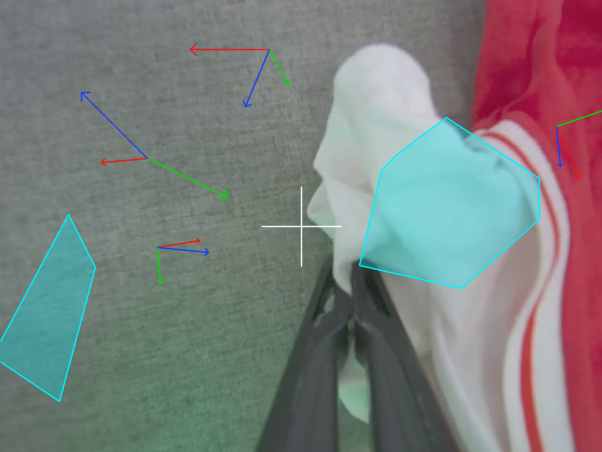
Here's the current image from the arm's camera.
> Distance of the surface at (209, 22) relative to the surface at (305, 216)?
It comes to 2.6 inches.
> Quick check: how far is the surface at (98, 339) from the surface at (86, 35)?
approx 3.5 inches
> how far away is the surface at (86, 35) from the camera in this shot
The camera is 4.3 inches from the surface at (86, 35).
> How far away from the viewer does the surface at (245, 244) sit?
I'd say 4.1 inches.
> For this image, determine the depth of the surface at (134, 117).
I'd estimate 4.2 inches.
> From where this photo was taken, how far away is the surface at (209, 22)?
About 4.3 inches from the camera.
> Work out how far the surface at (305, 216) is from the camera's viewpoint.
4.1 inches.
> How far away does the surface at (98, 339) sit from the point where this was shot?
4.1 inches, roughly.
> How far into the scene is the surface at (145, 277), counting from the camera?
About 4.1 inches from the camera.
